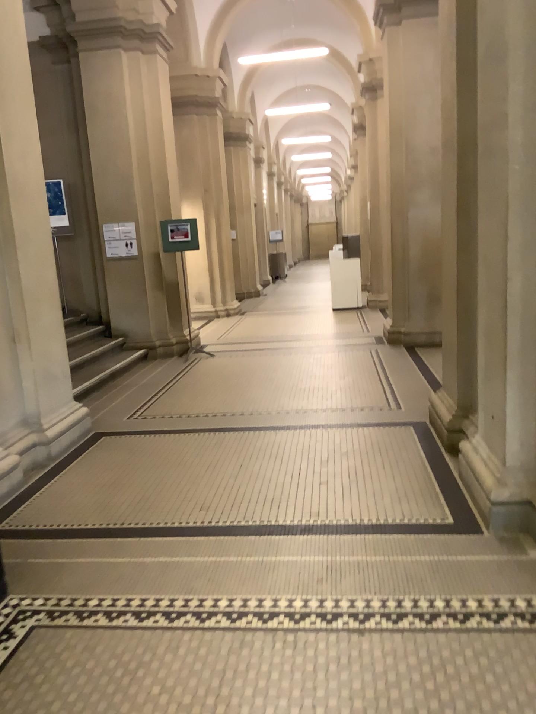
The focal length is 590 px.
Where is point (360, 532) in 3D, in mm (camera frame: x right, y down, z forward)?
(454, 889, 2955)

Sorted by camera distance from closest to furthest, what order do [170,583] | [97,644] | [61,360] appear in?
[97,644]
[170,583]
[61,360]

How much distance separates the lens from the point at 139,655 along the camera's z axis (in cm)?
216

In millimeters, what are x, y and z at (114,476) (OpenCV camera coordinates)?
(-1009, 797, 3861)

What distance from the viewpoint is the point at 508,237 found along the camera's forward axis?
8.68 feet

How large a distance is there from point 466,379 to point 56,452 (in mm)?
2852

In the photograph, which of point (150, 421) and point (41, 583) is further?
point (150, 421)

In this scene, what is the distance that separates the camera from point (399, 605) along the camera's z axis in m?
2.35

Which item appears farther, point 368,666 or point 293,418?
point 293,418

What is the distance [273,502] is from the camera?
11.0ft

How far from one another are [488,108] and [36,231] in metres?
3.01

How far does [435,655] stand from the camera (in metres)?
2.07

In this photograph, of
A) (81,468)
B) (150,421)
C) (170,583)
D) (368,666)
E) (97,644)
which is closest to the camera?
(368,666)

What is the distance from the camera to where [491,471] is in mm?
2961

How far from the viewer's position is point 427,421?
4.53 meters

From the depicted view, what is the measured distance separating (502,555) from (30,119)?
397cm

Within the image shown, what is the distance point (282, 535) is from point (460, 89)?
2812 mm

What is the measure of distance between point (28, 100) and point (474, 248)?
3155 mm

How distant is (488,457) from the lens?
3020 millimetres

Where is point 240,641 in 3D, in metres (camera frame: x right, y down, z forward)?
(-0.11, 1.07, 2.20)

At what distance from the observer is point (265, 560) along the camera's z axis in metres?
2.75

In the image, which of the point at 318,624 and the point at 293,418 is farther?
the point at 293,418

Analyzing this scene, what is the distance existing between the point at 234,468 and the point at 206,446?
52 cm
